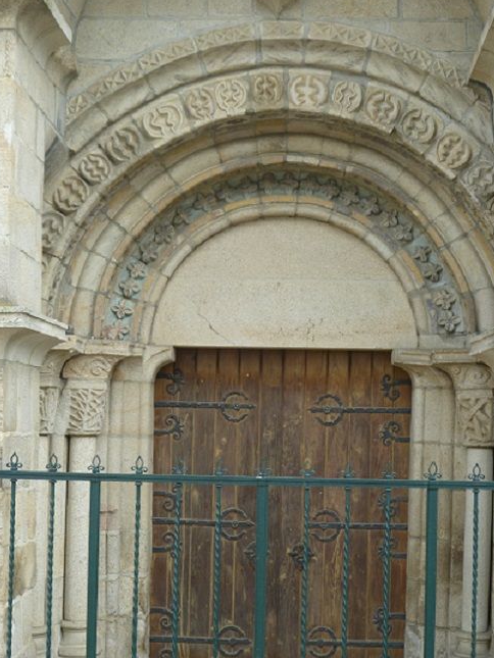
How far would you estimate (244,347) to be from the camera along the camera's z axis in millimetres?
5370

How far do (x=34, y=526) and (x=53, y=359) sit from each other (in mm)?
872

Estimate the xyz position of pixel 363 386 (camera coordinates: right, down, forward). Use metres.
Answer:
(0.65, 0.32, 5.48)

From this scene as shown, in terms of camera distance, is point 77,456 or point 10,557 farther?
point 77,456

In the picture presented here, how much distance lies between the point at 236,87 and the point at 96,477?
2.17 metres

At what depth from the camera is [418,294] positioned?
530 cm

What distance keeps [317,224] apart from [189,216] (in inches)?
28.0

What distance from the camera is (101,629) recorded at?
5.20m

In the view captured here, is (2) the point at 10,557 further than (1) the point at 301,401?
No

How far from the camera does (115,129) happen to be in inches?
198

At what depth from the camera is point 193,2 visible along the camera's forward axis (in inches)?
202

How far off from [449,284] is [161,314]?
1.57 m

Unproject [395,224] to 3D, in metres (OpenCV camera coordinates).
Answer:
(0.81, -0.57, 5.33)

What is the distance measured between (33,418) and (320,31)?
2401 mm

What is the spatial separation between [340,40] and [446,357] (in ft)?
5.59

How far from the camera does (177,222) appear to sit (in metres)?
5.42

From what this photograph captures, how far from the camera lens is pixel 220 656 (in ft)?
17.9

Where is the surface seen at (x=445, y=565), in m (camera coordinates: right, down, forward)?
(1.05, 1.25, 5.16)

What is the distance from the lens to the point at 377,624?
17.7ft

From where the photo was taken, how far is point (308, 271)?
212 inches
